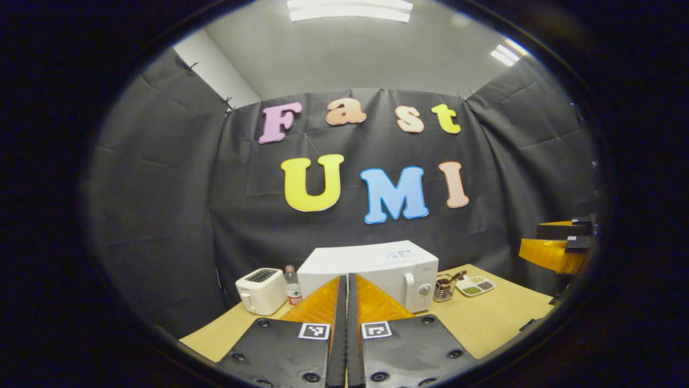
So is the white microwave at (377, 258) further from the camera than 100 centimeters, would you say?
No.
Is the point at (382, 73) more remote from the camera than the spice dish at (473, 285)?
Yes.
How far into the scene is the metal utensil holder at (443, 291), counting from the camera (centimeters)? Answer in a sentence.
The estimated depth of the metal utensil holder at (443, 291) from the camera is 50.3 centimeters.
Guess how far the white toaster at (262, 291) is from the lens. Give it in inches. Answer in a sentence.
The white toaster at (262, 291) appears at a camera distance of 19.6 inches.
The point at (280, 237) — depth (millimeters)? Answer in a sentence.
The estimated depth of the point at (280, 237) from the camera is 853 millimeters.
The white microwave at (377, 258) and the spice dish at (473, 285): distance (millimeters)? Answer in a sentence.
The real-world distance between the white microwave at (377, 258) and the spice dish at (473, 285) is approximately 533 millimeters.
